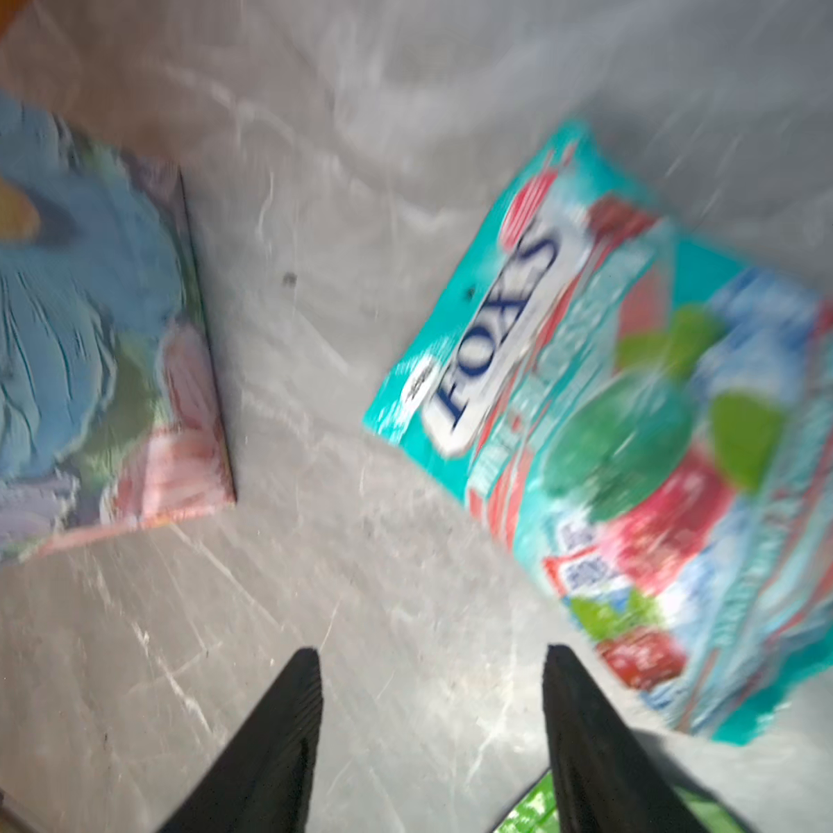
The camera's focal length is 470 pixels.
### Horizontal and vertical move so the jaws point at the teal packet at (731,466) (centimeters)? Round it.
8cm right and 2cm up

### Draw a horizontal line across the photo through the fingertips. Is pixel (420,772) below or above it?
below

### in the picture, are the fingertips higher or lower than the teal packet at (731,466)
lower

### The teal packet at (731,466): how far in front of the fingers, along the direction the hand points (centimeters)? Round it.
4cm

